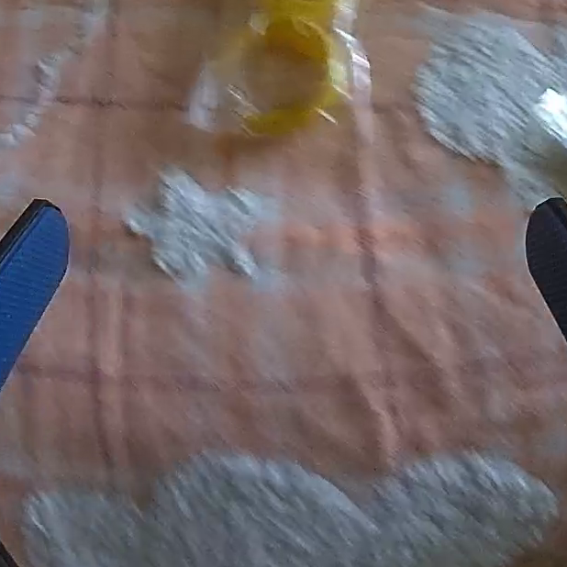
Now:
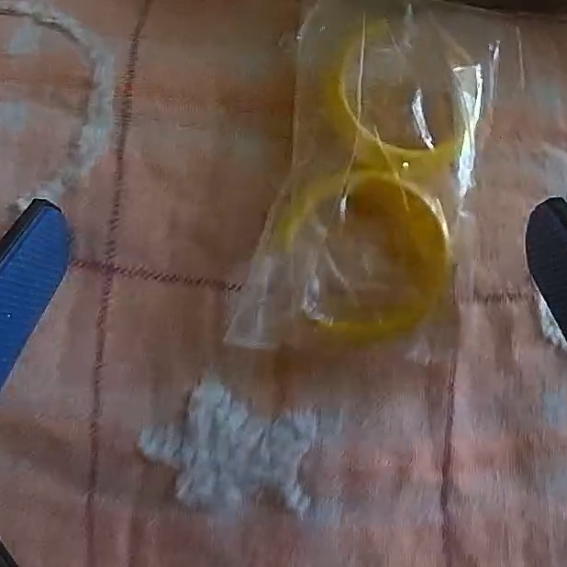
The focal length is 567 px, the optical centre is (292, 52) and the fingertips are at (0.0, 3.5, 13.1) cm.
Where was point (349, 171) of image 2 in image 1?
[263, 15]
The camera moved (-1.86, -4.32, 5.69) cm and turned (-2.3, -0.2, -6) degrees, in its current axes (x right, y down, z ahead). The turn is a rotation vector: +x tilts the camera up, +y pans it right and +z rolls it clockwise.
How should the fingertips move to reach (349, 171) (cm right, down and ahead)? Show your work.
Same point in image 1: (263, 15)
Lens distortion: small
With the camera's turn undone = (263, 15) rotated by (2.3, 0.2, 6) degrees = (270, -11)
Parallax in y = -11 - 171 = -182 px
Pixels from centre = -11 - 52 = -63 px
Depth = (focal length · move down - pixels from centre · move ahead) / parallax = (567 · (-4.32) - (-63) · 5.69) / (-182) = (-2449.44 - (-358.47)) / (-182) = -2090.97 / (-182) = 11.5 cm
Right of the camera = (x - centre x) · depth / focal length = (349 - 292) · 11.5 / 567 = 1.2 cm
Down from the camera = (y - centre y) · depth / focal length = (171 - 52) · 11.5 / 567 = 2.4 cm
From the fingertips = (right, down, depth) - fingertips = (1.2, 2.4, 11.5) - (0.0, 3.5, 13.1) = (1.2, -1.1, -1.6) cm
Between the fingers? maybe
